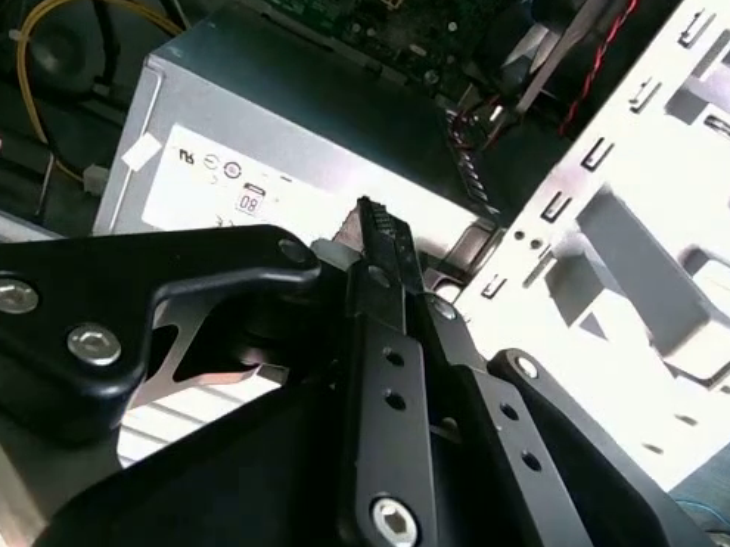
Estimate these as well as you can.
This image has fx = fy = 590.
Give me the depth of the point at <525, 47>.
24.7 centimetres.
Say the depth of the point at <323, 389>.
9.2 centimetres.
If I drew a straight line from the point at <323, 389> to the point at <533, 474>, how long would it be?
3.3 centimetres.
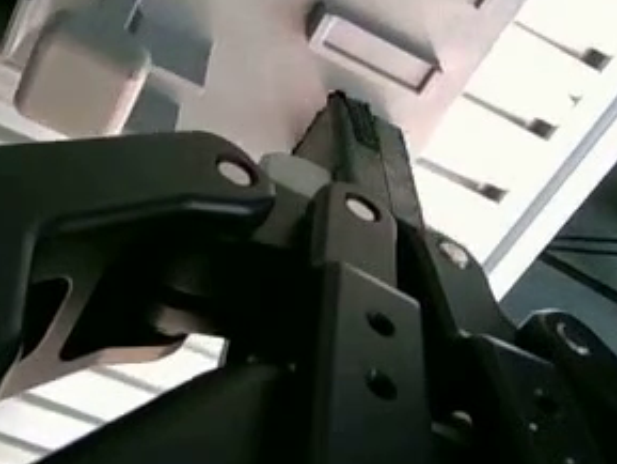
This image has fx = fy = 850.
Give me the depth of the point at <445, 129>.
39.7 centimetres.
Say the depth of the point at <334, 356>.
8.7 centimetres.
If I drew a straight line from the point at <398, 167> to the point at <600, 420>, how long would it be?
5.9 centimetres.
